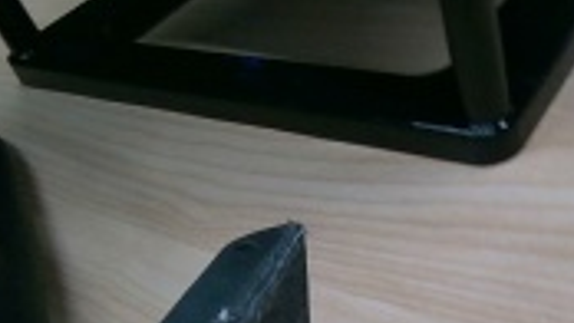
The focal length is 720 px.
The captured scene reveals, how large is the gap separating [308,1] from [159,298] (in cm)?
19.1

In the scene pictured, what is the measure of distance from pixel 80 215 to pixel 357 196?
0.352 feet

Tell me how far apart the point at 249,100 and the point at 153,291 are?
0.088 meters

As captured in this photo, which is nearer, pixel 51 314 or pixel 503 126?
pixel 503 126

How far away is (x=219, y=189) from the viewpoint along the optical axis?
0.271 m

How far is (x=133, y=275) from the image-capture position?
249mm

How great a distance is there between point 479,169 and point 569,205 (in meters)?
0.036

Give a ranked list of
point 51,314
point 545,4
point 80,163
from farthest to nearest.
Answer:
point 80,163 > point 545,4 > point 51,314

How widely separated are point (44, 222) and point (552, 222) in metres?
0.187

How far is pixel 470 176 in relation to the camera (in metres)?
0.231

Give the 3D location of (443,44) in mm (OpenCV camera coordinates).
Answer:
(66, -49, 302)

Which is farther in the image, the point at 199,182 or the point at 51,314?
the point at 199,182

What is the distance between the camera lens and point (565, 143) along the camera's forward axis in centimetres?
22.9

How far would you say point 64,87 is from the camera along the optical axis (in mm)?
369

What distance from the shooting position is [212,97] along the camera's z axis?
0.304m

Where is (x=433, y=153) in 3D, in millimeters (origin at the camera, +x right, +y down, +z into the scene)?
(50, -3, 243)

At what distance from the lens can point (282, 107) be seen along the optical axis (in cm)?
28.1

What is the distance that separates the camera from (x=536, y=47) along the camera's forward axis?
252mm

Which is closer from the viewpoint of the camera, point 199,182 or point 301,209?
point 301,209

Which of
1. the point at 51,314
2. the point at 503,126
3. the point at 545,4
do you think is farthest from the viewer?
the point at 545,4

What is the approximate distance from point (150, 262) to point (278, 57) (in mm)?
123

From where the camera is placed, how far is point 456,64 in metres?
0.221

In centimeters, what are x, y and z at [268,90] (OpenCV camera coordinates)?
(-0.6, -2.7, 29.0)
